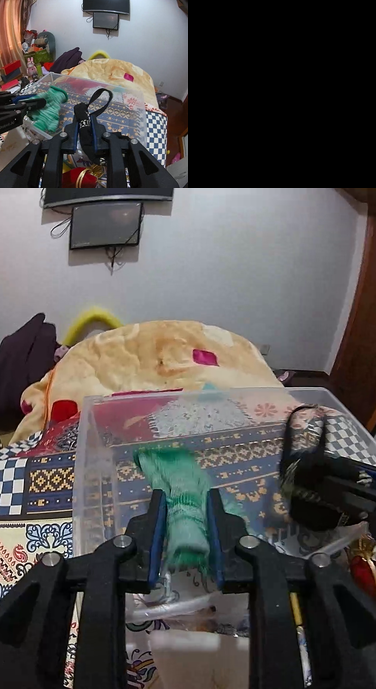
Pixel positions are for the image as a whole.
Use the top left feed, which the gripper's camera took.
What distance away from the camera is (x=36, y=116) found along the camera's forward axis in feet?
0.401

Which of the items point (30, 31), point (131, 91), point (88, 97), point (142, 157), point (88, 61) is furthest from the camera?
point (30, 31)

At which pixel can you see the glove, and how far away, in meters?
(49,107), 0.152 meters

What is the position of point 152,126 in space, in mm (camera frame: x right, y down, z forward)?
(164, 87, 196)

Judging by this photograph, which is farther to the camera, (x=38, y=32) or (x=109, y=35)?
(x=38, y=32)

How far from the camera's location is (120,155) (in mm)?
50

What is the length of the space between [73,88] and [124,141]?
204 millimetres

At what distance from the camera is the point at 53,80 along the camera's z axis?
9.60 inches

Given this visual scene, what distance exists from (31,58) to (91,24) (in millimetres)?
1049

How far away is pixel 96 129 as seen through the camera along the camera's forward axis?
0.084 meters

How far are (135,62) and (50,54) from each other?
156.6 cm

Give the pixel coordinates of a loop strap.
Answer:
(84,114)

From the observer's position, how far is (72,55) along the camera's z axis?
33.06 inches

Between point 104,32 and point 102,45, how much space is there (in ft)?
0.779

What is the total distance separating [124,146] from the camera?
0.065m

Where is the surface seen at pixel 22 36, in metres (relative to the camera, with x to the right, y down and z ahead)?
(-1.443, -1.237, 1.129)

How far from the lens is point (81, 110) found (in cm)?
10.9

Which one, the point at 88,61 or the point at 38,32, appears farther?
the point at 38,32

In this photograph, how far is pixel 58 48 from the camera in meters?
1.488
